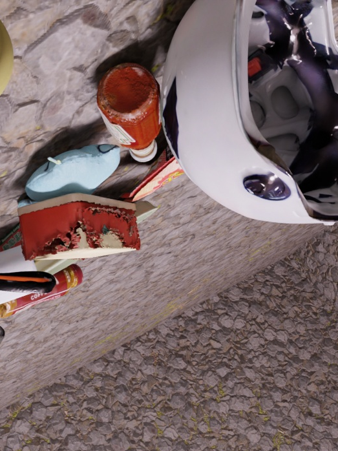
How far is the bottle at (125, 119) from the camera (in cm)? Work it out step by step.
Opposite edges: (131, 63), (136, 161)
Physical size ~ 10.6 cm
Size in the image = sqrt((136 - 131)**2 + (161 - 63)**2) = 98 px
Focal length ~ 590 px
Depth = focal length * physical size / size in the image = 590 * 10.6 / 98 = 63.8 cm
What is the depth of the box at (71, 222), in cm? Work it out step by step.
Opposite edges: (21, 232), (136, 218)
Physical size ~ 13.9 cm
Size in the image = sqrt((136 - 21)**2 + (232 - 218)**2) = 116 px
Depth = focal length * physical size / size in the image = 590 * 13.9 / 116 = 70.7 cm
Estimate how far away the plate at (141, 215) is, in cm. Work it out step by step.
Opposite edges: (42, 271), (157, 207)
Physical size ~ 20.3 cm
Size in the image = sqrt((157 - 42)**2 + (271 - 207)**2) = 132 px
Depth = focal length * physical size / size in the image = 590 * 20.3 / 132 = 90.7 cm
